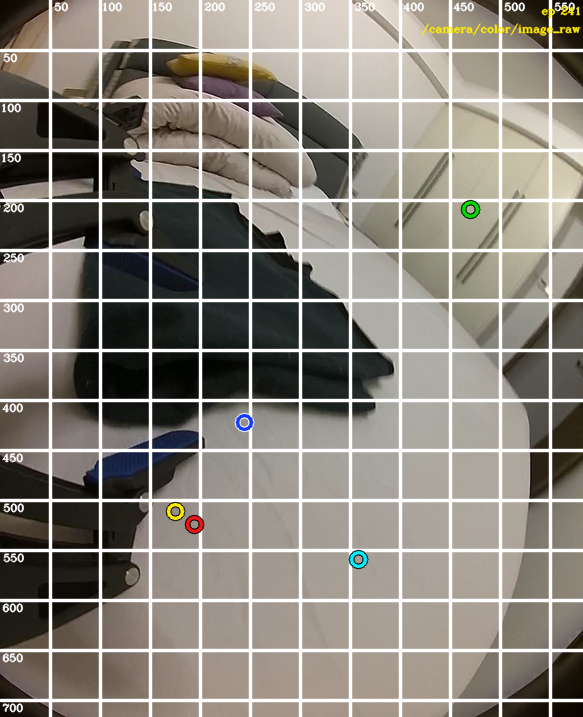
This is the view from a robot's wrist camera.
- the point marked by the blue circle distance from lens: 6.6 in
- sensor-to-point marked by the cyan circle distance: 4.9 in
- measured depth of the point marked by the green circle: 63.2 in
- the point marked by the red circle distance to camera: 4.3 in
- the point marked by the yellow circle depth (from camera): 4.3 in
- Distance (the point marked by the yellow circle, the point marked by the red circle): 0.4 in
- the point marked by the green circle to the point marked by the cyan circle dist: 101.6 in
